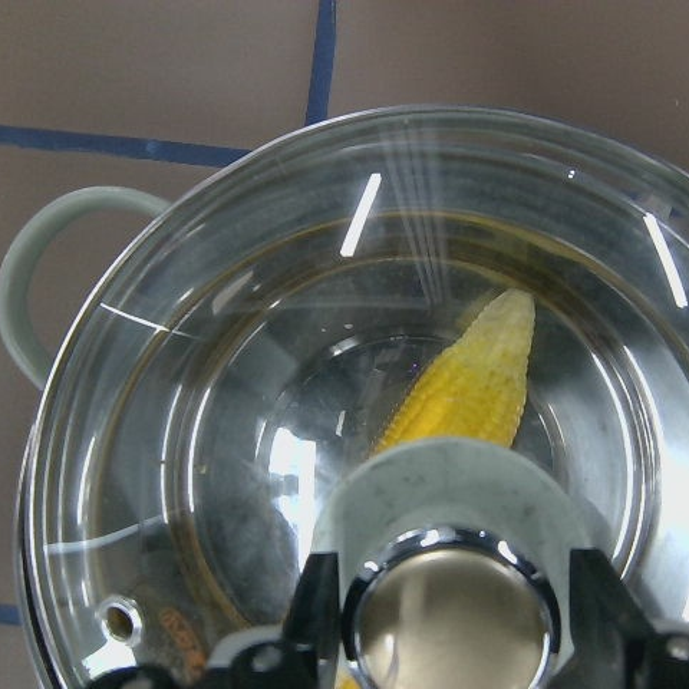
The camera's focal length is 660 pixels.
[request] how far is the lid near [243, 358] in front of gripper along the direction its pointing
In cm, please. Roughly is fine.
[reply] The lid near [243, 358]: 10 centimetres.
[request] Fingertips to the corn near [468, 395]: how far, in cm? Roughly is fine.
[reply] Approximately 9 centimetres.
[request] Need to align with the lid near [243, 358]: what's my horizontal and vertical correction, in cm? Roughly is fine.
[reply] 7 centimetres left and 4 centimetres up, then it's aligned.
